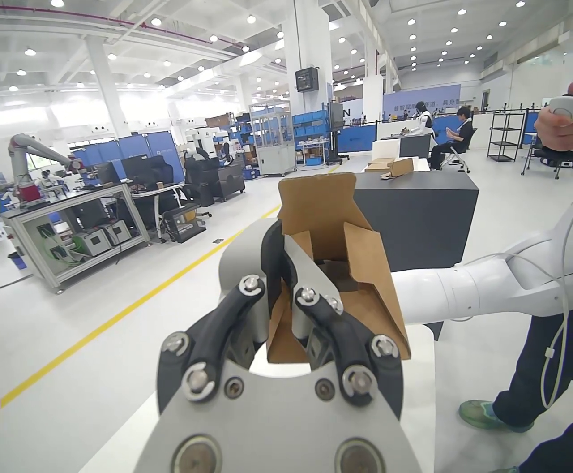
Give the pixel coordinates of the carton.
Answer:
(366,278)

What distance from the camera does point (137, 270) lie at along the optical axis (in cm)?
249.8

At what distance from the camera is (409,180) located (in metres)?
1.057

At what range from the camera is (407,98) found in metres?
6.135

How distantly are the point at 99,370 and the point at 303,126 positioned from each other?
276.44 inches

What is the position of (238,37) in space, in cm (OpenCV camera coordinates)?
(-118.7, -585.6, 588.7)

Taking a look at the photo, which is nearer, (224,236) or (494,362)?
(494,362)

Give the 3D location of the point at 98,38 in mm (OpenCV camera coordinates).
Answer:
(-4235, -4683, 4407)

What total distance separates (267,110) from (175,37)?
10.276 feet

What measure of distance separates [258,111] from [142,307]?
5.852 m

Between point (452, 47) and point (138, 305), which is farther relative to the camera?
point (452, 47)

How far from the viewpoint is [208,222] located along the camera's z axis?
368.4cm

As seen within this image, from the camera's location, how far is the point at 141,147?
5.709m

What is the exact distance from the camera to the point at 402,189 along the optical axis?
0.950m

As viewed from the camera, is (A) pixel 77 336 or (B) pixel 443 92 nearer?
(A) pixel 77 336

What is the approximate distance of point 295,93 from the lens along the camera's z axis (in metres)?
6.282

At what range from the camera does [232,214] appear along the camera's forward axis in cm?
389.9

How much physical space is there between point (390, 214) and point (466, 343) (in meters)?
0.924
